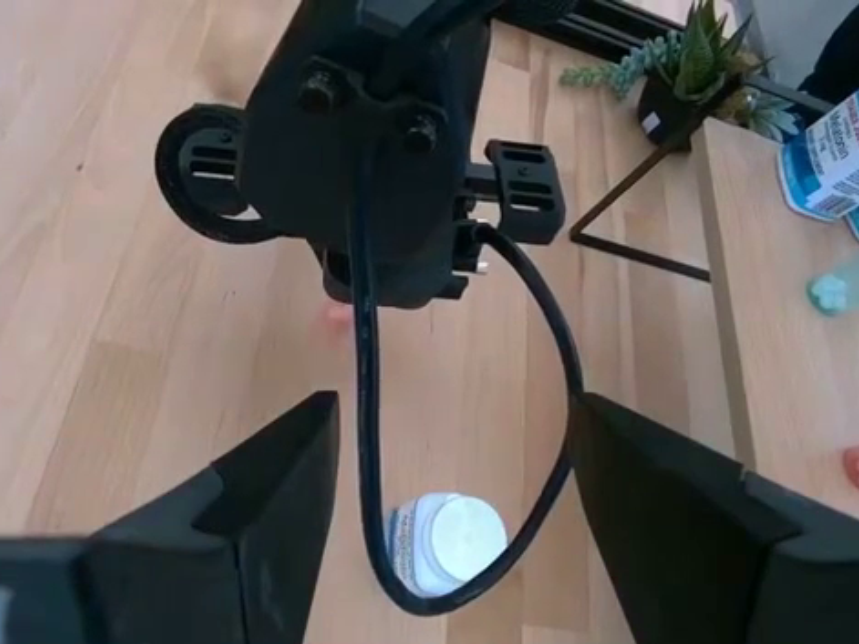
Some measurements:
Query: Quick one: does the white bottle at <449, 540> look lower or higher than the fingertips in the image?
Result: Lower
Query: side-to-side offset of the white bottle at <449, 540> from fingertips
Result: Right: 1.6 cm
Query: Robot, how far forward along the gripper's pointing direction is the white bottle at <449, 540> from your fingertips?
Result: 12.6 cm
